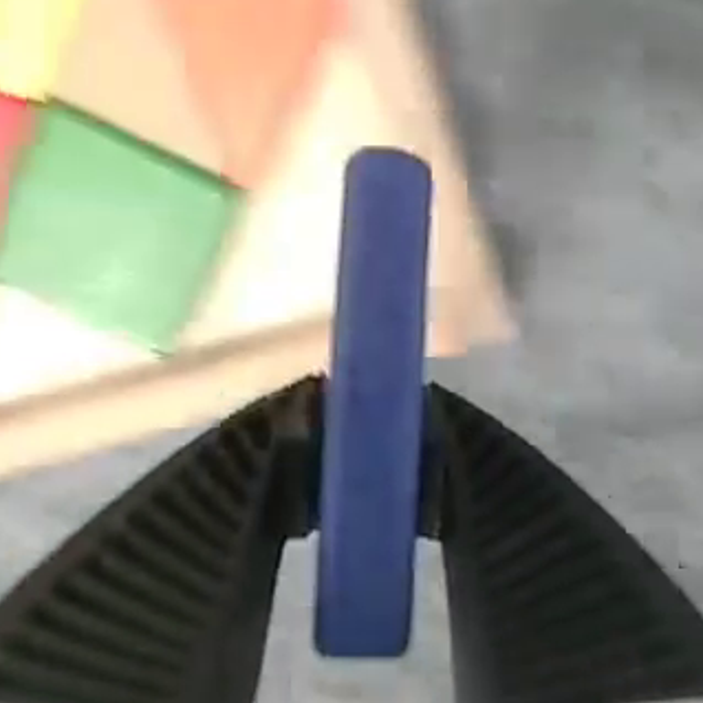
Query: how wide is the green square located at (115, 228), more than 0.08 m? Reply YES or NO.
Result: NO
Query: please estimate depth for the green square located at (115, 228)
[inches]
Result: 6.9 in
